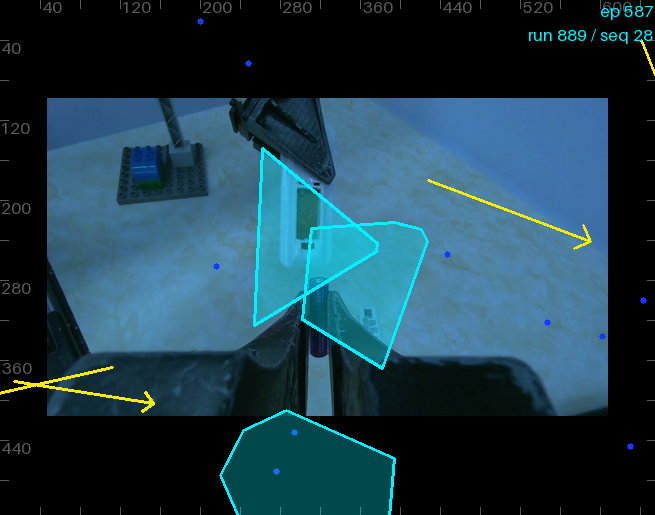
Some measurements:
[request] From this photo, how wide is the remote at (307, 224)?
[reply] Roughly 1.8 inches.
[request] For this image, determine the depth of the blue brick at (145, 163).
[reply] Depth: 16.3 inches.
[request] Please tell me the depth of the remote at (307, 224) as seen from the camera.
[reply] It's roughly 10.1 inches from the lens.
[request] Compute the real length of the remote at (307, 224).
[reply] About 3.4 inches, I think.
